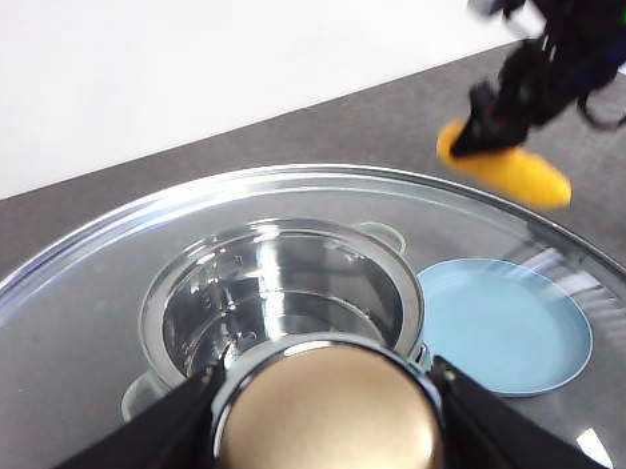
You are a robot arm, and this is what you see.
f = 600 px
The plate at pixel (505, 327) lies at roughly 0.643m from the camera.
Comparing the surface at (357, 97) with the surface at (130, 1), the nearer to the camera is the surface at (130, 1).
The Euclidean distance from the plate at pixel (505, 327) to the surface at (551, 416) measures 0.109m.
